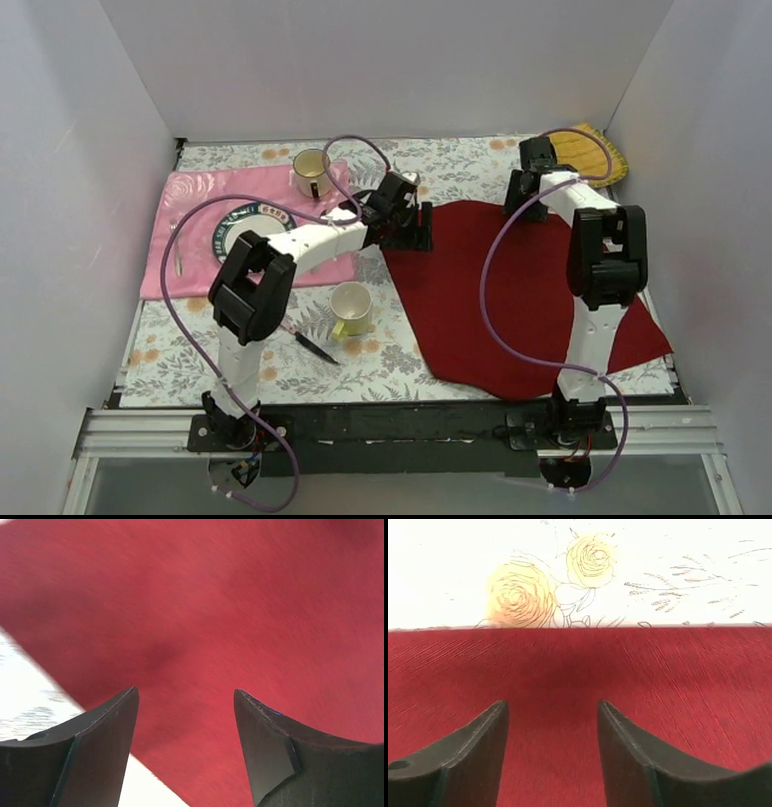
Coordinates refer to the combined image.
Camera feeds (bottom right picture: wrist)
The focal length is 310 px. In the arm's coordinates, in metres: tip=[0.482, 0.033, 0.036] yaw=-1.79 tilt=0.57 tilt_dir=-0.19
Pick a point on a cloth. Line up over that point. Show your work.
Cloth: pixel (554, 673)
Going straight down, the gripper lands at: (553, 693)
Gap right in the picture ≈ 0.001 m
Gap up in the picture ≈ 0.011 m
Picture right, in the arm's axes = (cos(yaw), sin(yaw)) = (cos(-1.79), sin(-1.79)) = (-0.217, -0.976)
Picture up, in the arm's axes = (-sin(yaw), cos(yaw)) = (0.976, -0.217)
Move = gap right × picture right + gap up × picture up = 0.001 × (-0.217, -0.976) + 0.011 × (0.976, -0.217) = (0.011, -0.003) m
Goal = tip + move = (0.482, 0.033) + (0.011, -0.003) = (0.493, 0.030) m
Distance to move = √(0.011² + (-0.003)²) = 0.011 m
Already lined up (within 0.02 m)? 0.011 < 0.02, so yes
